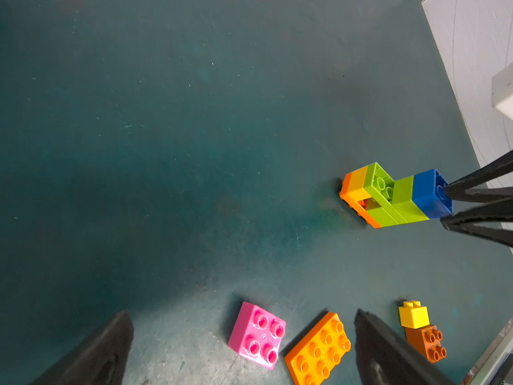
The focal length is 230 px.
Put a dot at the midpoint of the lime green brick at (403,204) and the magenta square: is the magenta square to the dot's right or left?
left
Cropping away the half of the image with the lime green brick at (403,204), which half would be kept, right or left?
left
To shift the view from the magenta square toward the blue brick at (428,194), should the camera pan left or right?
right
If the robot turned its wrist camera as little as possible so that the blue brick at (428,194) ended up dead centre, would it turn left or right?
right
